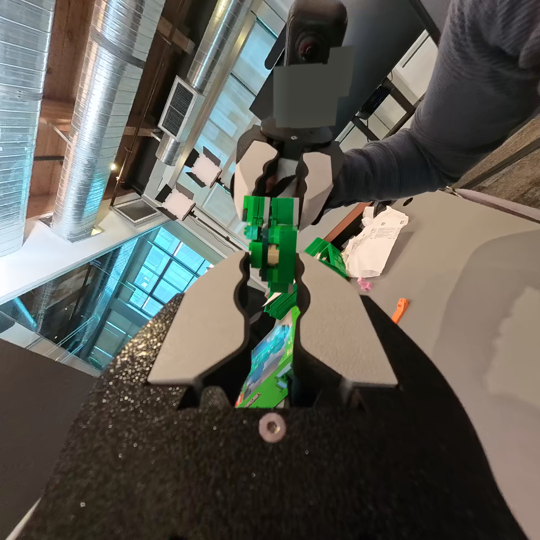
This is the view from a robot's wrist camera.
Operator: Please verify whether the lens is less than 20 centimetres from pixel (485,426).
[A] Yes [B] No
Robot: B
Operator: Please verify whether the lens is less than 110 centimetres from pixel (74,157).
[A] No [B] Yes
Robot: A
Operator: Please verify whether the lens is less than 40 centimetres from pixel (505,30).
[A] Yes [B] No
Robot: A
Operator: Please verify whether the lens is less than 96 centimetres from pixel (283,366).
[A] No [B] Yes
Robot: B
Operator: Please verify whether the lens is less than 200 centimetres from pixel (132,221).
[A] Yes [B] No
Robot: B
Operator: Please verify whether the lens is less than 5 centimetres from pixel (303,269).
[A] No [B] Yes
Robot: A
